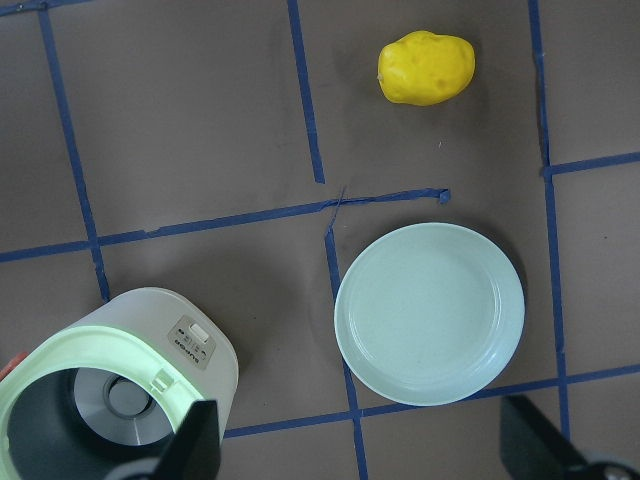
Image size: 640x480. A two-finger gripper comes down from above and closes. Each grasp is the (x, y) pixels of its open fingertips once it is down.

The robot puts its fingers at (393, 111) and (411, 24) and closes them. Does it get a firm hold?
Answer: Yes

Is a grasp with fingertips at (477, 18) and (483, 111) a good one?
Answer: No

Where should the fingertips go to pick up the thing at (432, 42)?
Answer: [[418, 117], [428, 24]]

